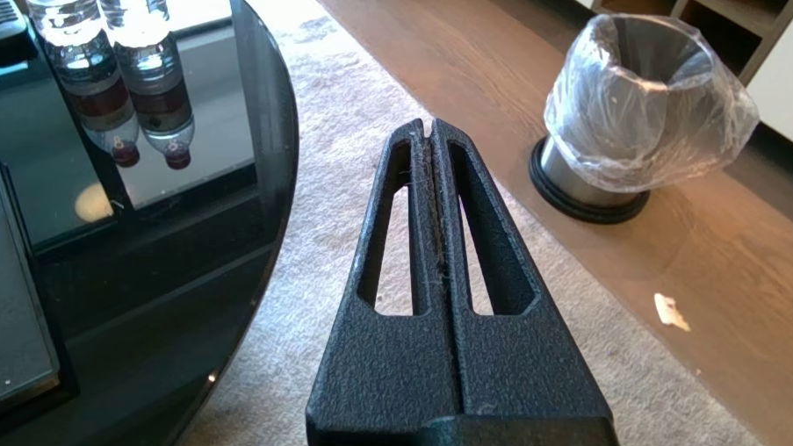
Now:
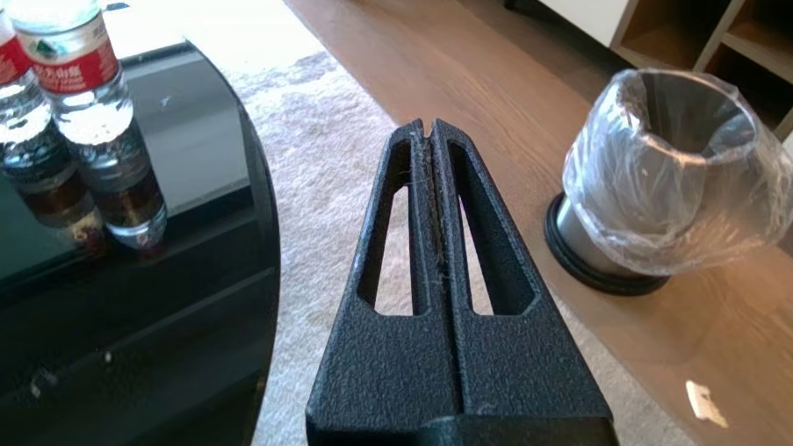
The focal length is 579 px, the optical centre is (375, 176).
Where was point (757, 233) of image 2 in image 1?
[713, 152]
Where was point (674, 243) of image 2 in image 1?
[642, 166]
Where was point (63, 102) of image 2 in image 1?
[118, 5]
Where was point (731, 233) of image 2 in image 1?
[690, 154]
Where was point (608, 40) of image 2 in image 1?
[589, 2]
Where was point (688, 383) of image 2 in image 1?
[657, 295]
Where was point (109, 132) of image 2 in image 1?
[153, 37]
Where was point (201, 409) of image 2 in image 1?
[240, 227]
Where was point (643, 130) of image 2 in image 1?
[612, 63]
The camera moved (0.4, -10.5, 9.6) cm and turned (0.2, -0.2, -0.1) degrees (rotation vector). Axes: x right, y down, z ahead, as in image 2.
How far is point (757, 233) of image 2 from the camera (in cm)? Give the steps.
In image 1: (713, 152)
Lens distortion: small
Corrected for the turn = (713, 152) rotated by (-0.2, 0.2, 0.1) degrees = (716, 155)
Shift in y = 155 - 233 = -78 px
Pixels from centre = 155 - 176 = -21 px
Depth = (focal length · move down - pixels from centre · move ahead) / shift = (579 · (-10.5) - (-21) · 9.6) / (-78) = (-6079.5 - (-201.6)) / (-78) = -5877.9 / (-78) = 75.4 cm
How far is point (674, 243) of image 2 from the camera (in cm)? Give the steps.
In image 1: (642, 166)
Lens distortion: small
Corrected for the turn = (642, 166) rotated by (-0.2, 0.2, 0.1) degrees = (644, 168)
Shift in y = 168 - 243 = -75 px
Pixels from centre = 168 - 176 = -8 px
Depth = (focal length · move down - pixels from centre · move ahead) / shift = (579 · (-10.5) - (-8) · 9.6) / (-75) = (-6079.5 - (-76.8)) / (-75) = -6002.7 / (-75) = 80.0 cm
